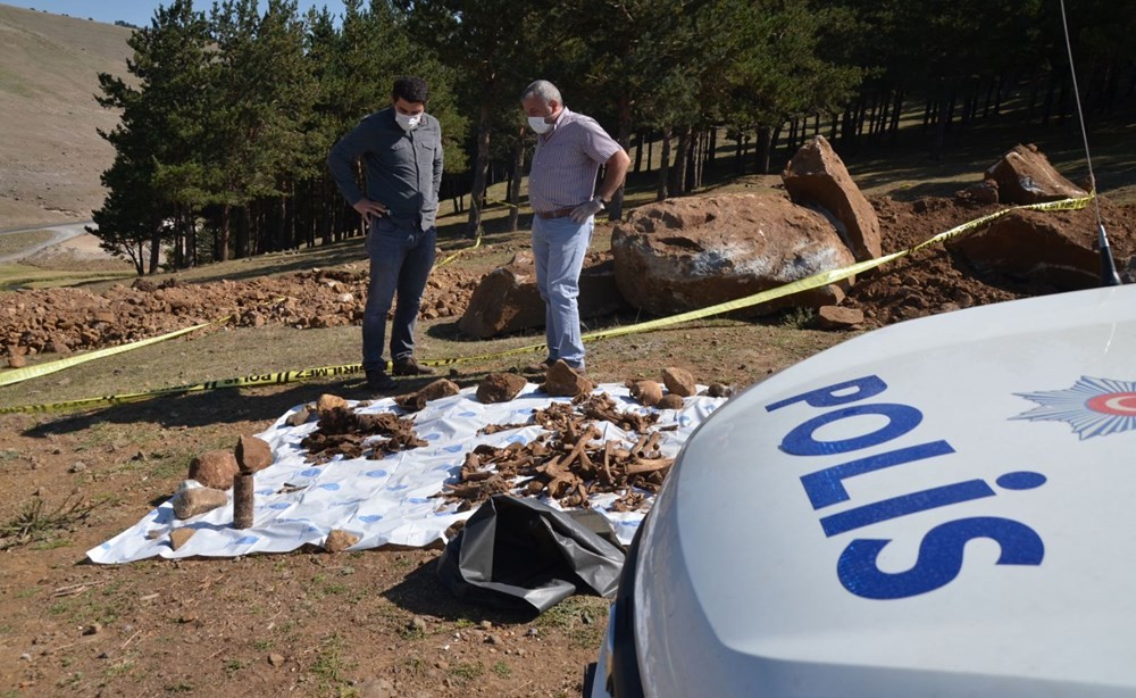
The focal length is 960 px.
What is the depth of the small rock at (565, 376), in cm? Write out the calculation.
Edges: (541, 385), (594, 385)
Actual size ≈ 33.1 cm
Apparent size = 594 − 541 = 53 px
Distance from the camera = focal length × actual size / apparent size = 960 × 33.1 / 53 = 599.5 cm
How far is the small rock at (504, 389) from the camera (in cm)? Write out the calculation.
Edges: (476, 389), (526, 384)
Actual size ≈ 31.1 cm
Apparent size = √((526 − 476)² + (389 − 384)²) = 50 px
Distance from the camera = focal length × actual size / apparent size = 960 × 31.1 / 50 = 597.1 cm
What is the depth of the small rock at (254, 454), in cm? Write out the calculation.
Edges: (234, 454), (274, 454)
Actual size ≈ 22.0 cm
Apparent size = 274 − 234 = 40 px
Distance from the camera = focal length × actual size / apparent size = 960 × 22.0 / 40 = 528.0 cm
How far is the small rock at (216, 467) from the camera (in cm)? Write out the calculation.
Edges: (188, 470), (239, 470)
Actual size ≈ 27.4 cm
Apparent size = 239 − 188 = 51 px
Distance from the camera = focal length × actual size / apparent size = 960 × 27.4 / 51 = 515.8 cm
